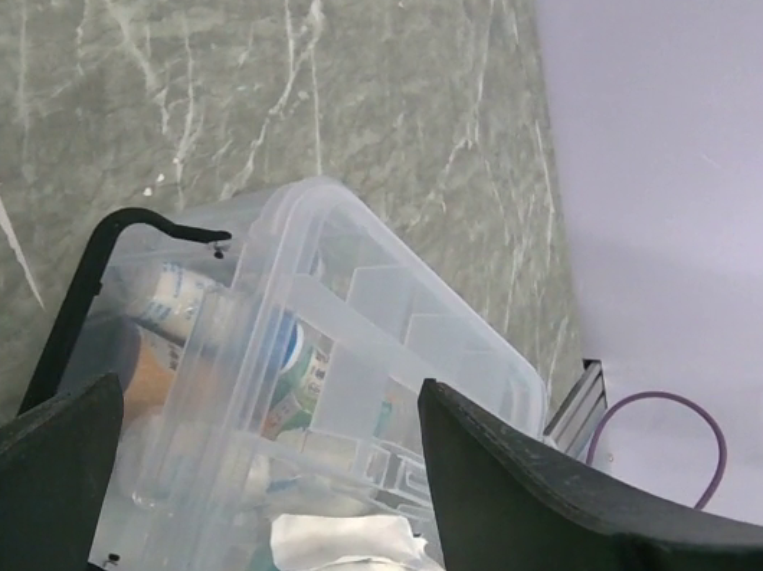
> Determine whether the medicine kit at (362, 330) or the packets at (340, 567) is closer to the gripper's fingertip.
closer: the medicine kit
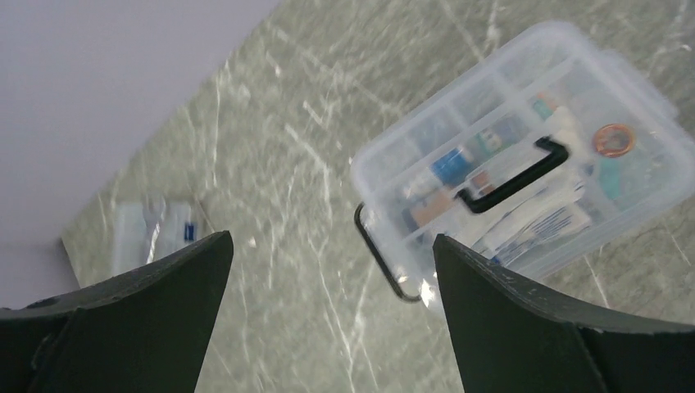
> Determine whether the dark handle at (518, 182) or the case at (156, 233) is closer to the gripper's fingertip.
closer: the dark handle
